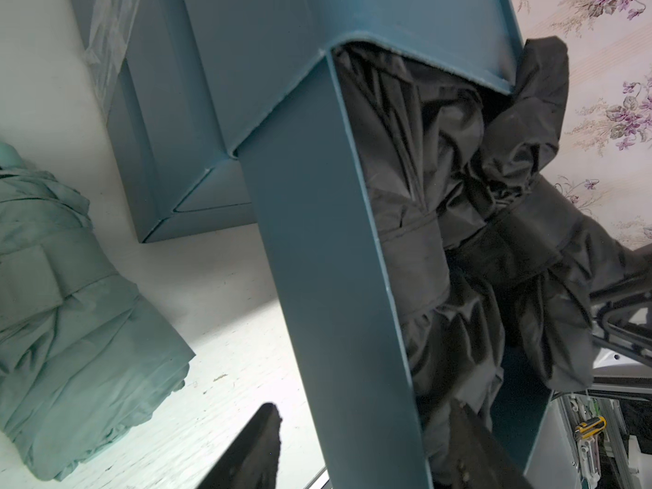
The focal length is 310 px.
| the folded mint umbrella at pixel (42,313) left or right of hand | Left |
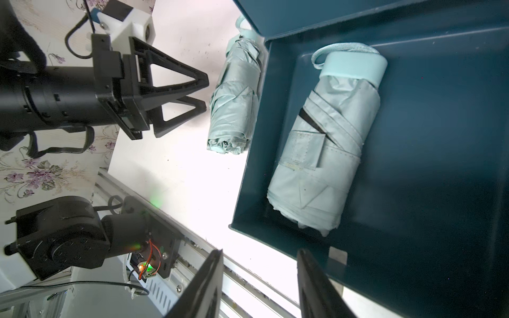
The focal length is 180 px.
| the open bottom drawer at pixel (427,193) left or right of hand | Right |
